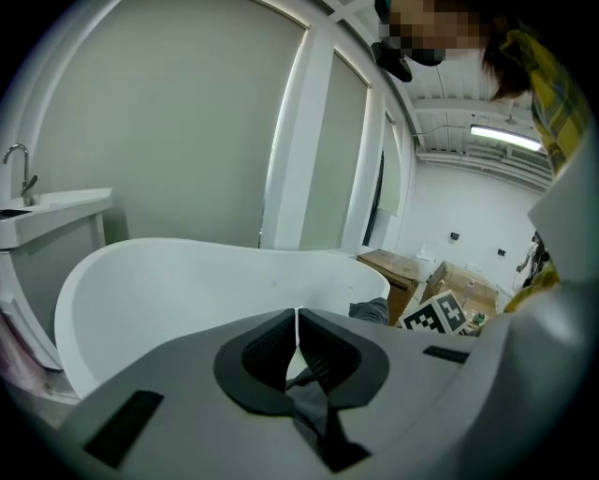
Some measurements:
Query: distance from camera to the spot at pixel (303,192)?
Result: 34.0 inches
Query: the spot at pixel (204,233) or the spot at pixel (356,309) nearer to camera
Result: the spot at pixel (356,309)
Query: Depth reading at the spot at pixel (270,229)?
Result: 34.6 inches
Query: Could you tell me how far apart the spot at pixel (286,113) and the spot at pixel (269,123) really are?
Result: 5.3 inches
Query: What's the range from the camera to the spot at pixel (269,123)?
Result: 28.9 inches
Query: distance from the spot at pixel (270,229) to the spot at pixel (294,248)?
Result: 8.4 inches
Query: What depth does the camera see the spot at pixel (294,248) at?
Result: 37.6 inches
